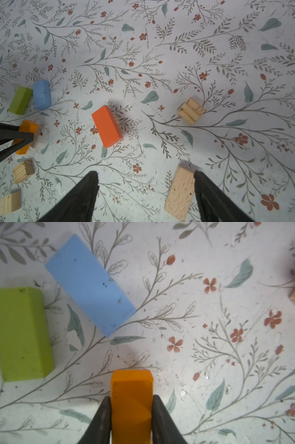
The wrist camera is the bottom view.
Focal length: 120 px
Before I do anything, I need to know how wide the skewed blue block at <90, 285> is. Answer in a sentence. That'd be about 29 millimeters.
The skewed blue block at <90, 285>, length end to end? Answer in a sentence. My estimate is 75 millimeters.
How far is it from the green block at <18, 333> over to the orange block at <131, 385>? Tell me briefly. Looks like 84 millimeters.
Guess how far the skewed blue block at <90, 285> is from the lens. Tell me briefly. Roughly 84 millimeters.
